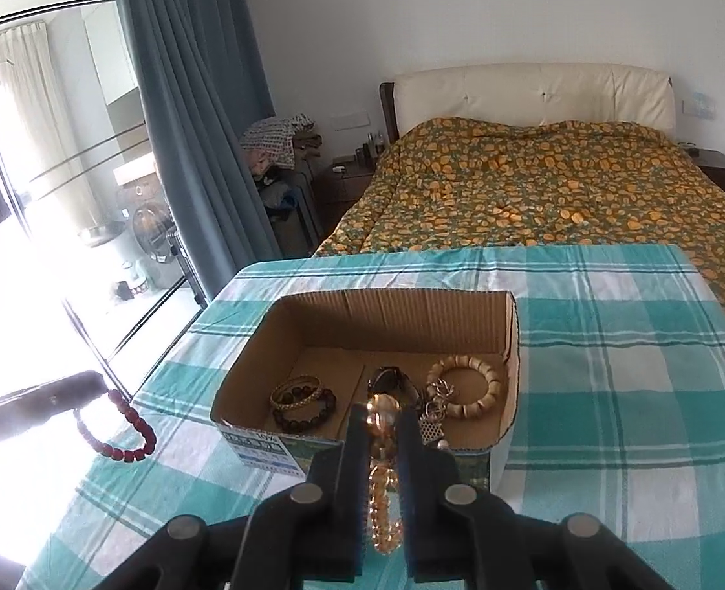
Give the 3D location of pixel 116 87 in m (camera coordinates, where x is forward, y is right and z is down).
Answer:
(2.122, -1.741, -1.467)

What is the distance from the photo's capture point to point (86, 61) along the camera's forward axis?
2.00 meters

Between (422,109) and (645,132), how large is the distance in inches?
49.29

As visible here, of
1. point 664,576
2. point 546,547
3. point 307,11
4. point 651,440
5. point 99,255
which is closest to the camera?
point 546,547

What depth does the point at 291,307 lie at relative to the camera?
0.51m

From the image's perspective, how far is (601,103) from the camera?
1.67m

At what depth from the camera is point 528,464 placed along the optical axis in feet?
1.08

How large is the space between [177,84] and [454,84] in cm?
141.6

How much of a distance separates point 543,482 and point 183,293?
7.098ft

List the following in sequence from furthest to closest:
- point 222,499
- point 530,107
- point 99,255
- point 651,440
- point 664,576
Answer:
point 99,255
point 530,107
point 222,499
point 651,440
point 664,576

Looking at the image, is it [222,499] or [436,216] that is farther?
[436,216]

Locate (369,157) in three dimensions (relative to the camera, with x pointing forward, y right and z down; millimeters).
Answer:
(2459, 40, -882)

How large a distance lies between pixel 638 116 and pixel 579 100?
359 mm

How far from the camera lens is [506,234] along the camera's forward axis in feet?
4.16

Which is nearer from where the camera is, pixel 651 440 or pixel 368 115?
pixel 651 440

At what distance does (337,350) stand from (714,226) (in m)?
1.40

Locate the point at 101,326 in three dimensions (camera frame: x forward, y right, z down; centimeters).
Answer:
(262.0, -204.4, 22.1)

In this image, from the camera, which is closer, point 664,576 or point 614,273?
point 664,576

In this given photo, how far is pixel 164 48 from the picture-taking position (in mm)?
1395

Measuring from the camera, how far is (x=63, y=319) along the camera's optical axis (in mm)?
1393

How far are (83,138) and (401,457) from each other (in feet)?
11.14

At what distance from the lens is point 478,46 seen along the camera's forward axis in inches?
73.25

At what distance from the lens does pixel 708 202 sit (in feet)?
3.71
